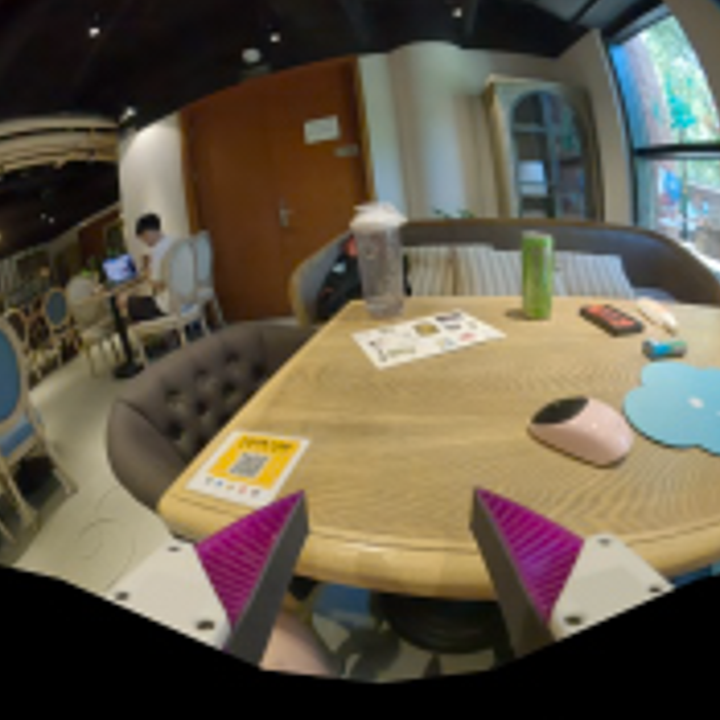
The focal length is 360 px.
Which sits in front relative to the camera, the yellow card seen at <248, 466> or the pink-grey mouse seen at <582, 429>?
the pink-grey mouse
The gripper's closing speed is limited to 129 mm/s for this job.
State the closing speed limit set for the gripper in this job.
The gripper's closing speed limit is 129 mm/s.
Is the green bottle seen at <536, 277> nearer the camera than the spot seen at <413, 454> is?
nope
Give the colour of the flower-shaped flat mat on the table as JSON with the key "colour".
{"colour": "light blue"}
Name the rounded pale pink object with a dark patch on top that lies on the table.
It looks like a computer mouse.
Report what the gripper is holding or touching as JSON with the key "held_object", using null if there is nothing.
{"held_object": null}
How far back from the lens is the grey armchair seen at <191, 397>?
about 29.3 inches
